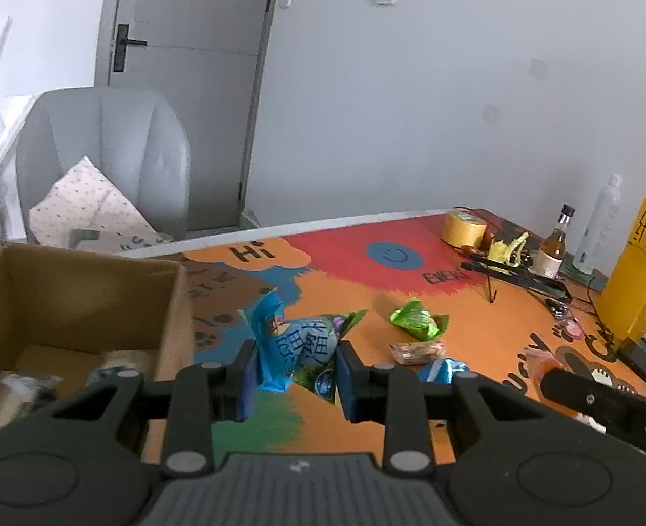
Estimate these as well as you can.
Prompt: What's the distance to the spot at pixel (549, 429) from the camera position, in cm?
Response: The spot at pixel (549, 429) sits about 6.4 cm away.

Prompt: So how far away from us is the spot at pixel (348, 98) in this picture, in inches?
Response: 56.1 in.

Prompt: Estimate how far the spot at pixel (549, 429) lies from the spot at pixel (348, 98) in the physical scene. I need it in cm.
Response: ~152.8 cm

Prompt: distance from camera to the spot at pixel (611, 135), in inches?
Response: Looks like 28.0 in.

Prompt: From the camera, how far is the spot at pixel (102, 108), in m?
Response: It's roughly 0.847 m from the lens.

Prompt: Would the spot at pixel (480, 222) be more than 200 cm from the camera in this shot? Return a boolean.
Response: False

